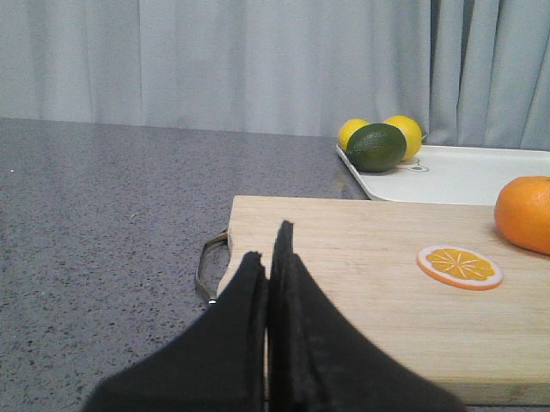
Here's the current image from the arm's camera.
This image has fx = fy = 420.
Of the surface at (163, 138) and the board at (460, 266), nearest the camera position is the board at (460, 266).
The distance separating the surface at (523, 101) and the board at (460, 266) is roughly 24.0 inches.
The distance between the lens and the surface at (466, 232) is 14.7 inches.
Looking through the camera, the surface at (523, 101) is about 30.6 inches away.
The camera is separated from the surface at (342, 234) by 13.8 inches.
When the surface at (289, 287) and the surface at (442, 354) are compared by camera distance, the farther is the surface at (442, 354).
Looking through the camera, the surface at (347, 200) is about 16.9 inches away.
